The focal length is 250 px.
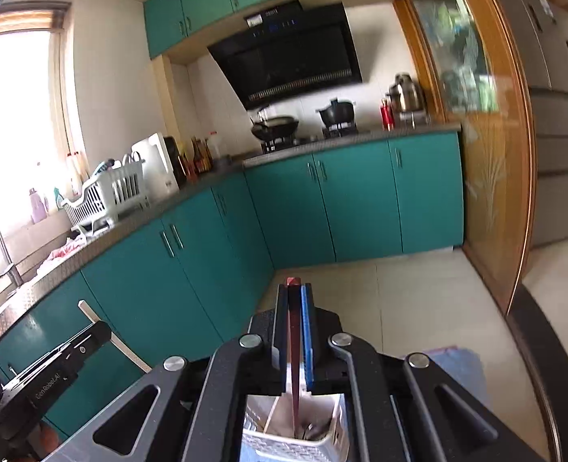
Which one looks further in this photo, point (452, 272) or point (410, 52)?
point (410, 52)

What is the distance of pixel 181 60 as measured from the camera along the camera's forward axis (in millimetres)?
1566

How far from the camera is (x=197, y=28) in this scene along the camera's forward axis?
46.39 inches

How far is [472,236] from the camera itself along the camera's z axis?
1159 millimetres

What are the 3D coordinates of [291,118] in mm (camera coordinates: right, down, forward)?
(44, -724, 1489)

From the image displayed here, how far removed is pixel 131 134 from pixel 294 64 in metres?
1.149

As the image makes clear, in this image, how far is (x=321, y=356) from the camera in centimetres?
7.8

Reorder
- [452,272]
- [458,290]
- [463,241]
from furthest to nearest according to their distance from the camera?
[463,241] > [452,272] > [458,290]

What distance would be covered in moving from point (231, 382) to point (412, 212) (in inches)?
57.74

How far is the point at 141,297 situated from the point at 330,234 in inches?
43.93

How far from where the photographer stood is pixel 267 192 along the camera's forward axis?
148.5 cm

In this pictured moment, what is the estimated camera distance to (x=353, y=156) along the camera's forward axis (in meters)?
1.273

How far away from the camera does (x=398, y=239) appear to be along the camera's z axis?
140.0 centimetres

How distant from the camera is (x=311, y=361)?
75 mm

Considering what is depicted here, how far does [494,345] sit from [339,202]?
3.684 feet

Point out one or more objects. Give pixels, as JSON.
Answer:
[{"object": "dark red chopstick", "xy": [295, 354]}]

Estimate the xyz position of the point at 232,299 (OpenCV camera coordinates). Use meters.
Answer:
(-0.253, 0.335, 1.173)
